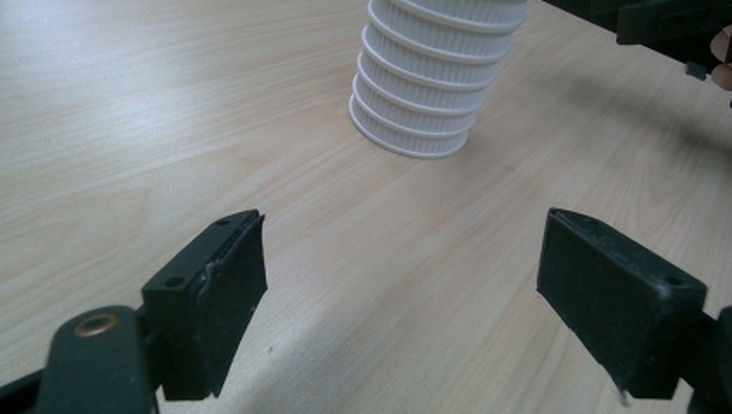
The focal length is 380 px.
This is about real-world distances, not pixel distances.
1. Measure how far the spot at (518, 311) and the spot at (629, 159) are from each other. No need to be exact.
18 centimeters
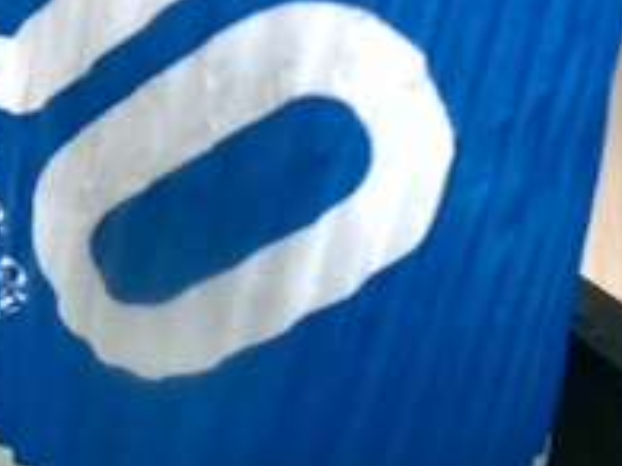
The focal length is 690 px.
2. Measure how far the spot at (368, 7) and the spot at (68, 7) are from each other. No need to be exact.
2 centimeters
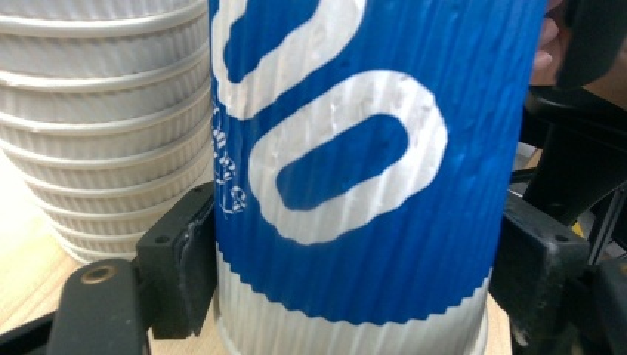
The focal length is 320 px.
3. Measure how far the spot at (73, 255) and the spot at (40, 157) are from each other. No need to be exact.
8 centimeters
